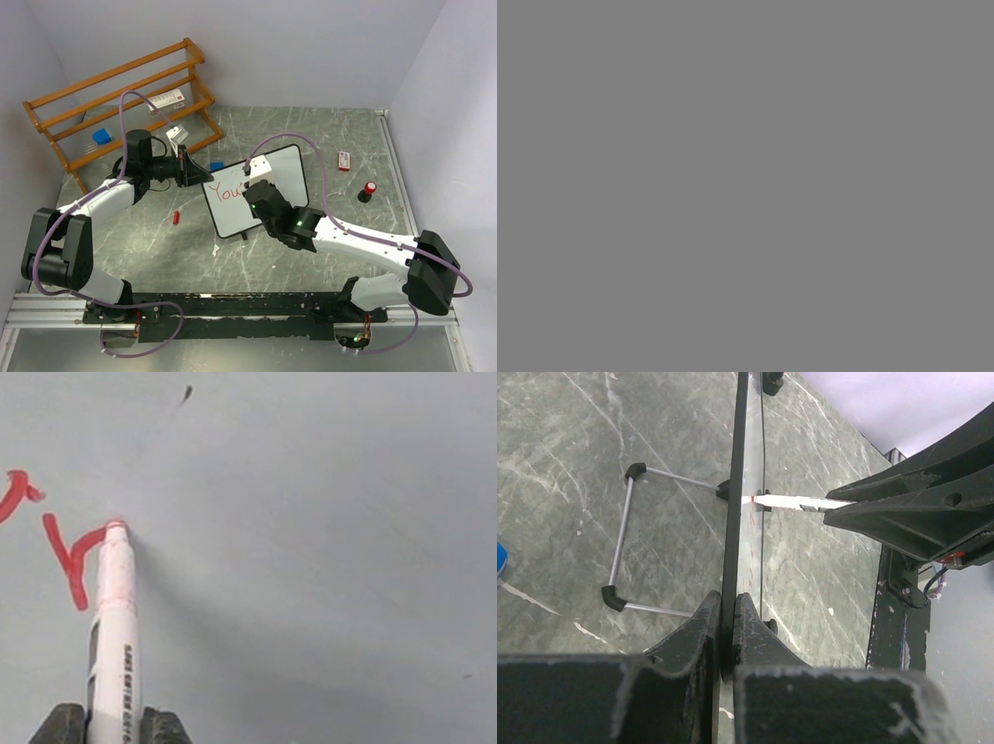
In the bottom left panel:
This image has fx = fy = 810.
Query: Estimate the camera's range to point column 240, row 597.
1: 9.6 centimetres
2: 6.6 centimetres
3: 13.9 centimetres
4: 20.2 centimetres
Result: 4
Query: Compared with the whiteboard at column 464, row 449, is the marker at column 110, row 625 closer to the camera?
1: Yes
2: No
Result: 1
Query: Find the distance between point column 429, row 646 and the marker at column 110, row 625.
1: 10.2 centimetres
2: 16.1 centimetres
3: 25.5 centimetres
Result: 1
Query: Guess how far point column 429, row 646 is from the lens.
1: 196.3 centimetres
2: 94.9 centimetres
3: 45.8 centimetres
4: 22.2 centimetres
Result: 4
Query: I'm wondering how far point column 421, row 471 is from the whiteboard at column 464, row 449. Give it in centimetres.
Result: 1.0 centimetres
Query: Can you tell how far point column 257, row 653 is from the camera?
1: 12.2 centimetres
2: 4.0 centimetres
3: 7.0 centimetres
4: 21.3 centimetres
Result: 4
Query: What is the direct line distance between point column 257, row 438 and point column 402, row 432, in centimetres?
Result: 3.2 centimetres
